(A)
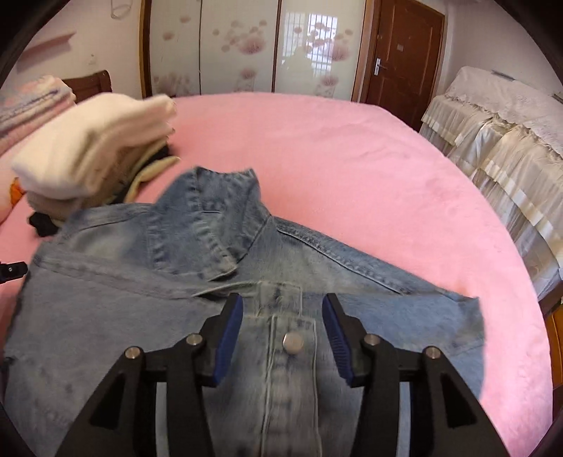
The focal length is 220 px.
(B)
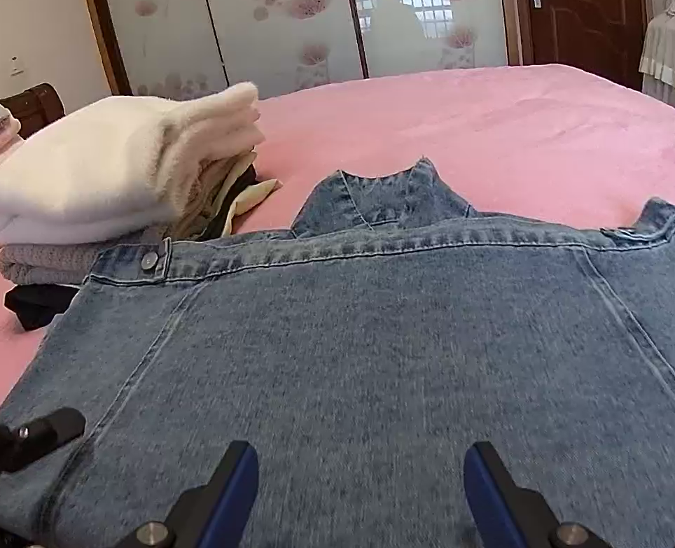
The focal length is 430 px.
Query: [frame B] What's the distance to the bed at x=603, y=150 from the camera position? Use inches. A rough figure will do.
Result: approx. 18 inches
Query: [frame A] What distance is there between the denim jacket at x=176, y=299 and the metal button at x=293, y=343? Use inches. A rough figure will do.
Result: approx. 4 inches
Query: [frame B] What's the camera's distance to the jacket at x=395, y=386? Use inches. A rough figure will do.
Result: approx. 7 inches
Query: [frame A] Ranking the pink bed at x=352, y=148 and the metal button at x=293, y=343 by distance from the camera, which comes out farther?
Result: the pink bed
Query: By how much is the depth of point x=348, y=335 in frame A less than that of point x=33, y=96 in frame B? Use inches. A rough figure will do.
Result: 51 inches
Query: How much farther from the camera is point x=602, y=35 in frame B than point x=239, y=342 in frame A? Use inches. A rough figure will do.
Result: 71 inches
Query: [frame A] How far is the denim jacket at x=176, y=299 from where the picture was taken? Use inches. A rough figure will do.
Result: approx. 6 inches
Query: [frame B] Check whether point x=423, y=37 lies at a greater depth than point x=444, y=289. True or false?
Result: true
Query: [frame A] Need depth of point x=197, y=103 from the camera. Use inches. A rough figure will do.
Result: approx. 33 inches
